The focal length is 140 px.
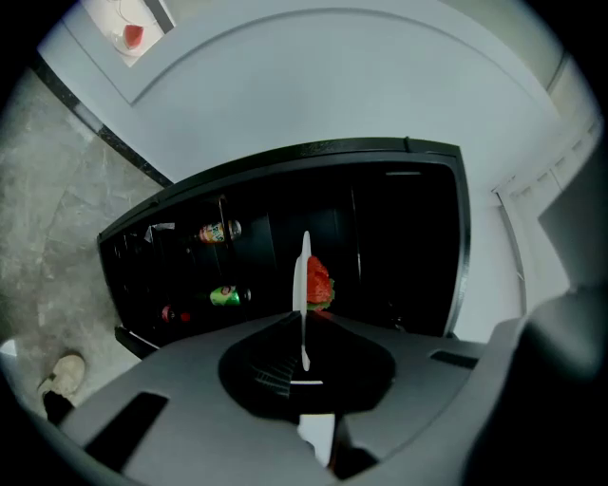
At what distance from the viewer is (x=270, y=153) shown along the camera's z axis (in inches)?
5.98

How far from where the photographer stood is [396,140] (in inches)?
5.39

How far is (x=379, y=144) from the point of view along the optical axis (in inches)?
5.48

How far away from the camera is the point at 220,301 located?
1.184 ft

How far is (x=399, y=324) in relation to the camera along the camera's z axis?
23.4 centimetres
